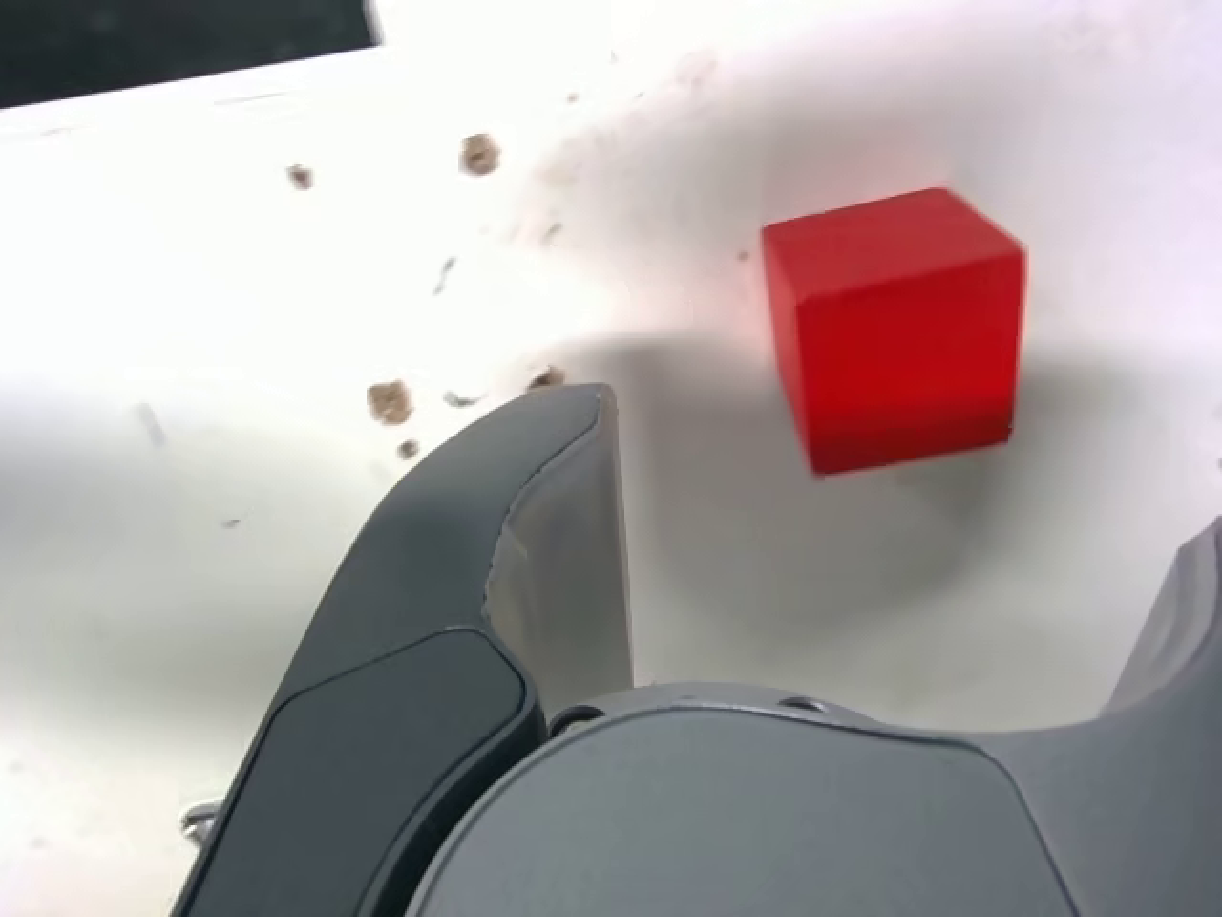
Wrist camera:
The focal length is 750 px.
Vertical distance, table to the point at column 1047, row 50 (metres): 0.000
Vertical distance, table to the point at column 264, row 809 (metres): 0.127
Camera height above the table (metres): 0.162
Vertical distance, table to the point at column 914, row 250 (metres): 0.029
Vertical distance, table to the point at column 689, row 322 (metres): 0.000
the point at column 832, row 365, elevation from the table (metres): 0.038
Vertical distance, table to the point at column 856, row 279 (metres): 0.035
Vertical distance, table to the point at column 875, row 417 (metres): 0.037
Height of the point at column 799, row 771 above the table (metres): 0.128
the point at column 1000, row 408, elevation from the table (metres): 0.037
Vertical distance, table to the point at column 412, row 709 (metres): 0.118
